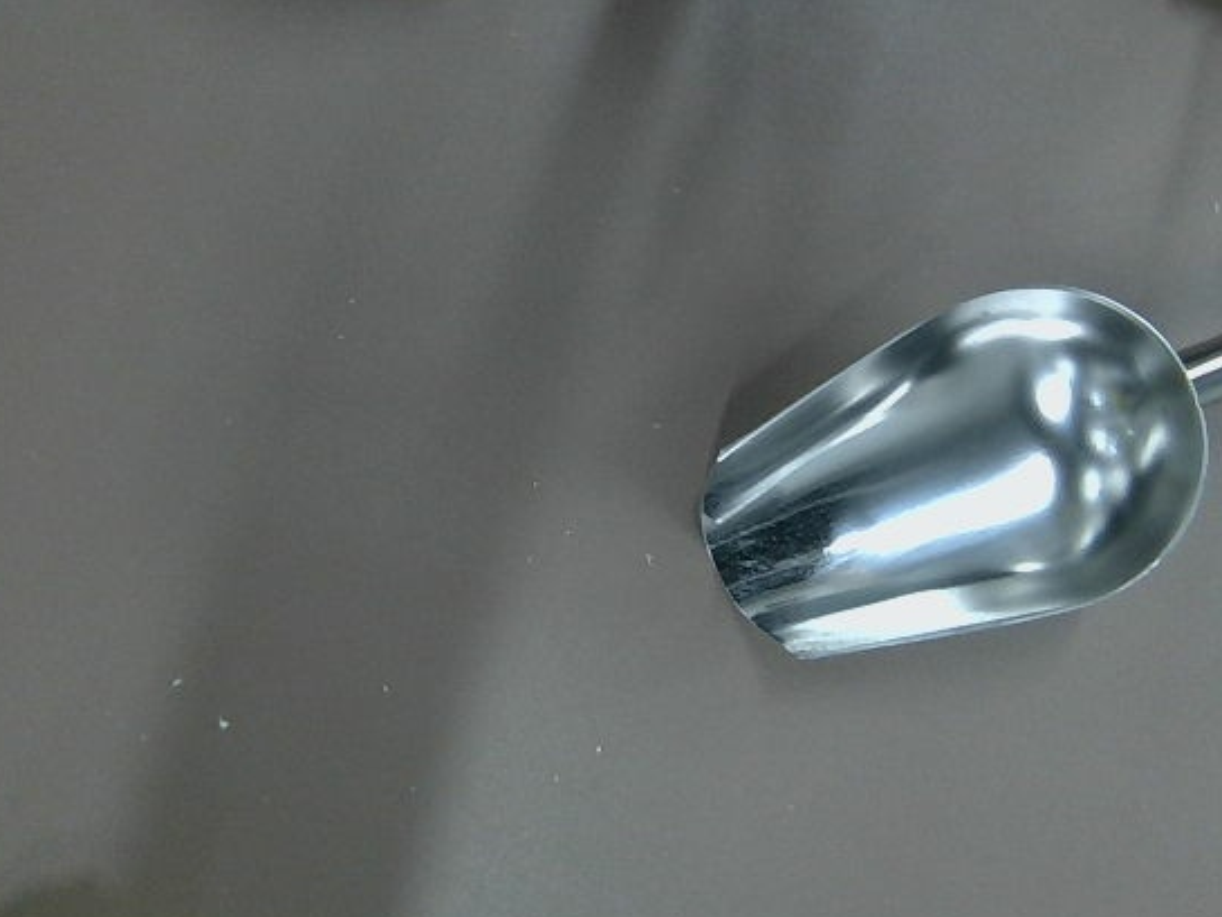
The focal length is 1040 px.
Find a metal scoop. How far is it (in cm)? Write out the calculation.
Position in the image: (996, 467)
Edges: (1011, 290), (1075, 607)
Apparent span = √((1075 - 1011)² + (607 - 290)²) = 323 px
True span ≈ 9.9 cm
Distance = focal length · true span / apparent span = 1040 · 9.9 / 323 = 31.9 cm
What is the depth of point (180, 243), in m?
0.331
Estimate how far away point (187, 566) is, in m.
0.329
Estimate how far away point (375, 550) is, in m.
0.333
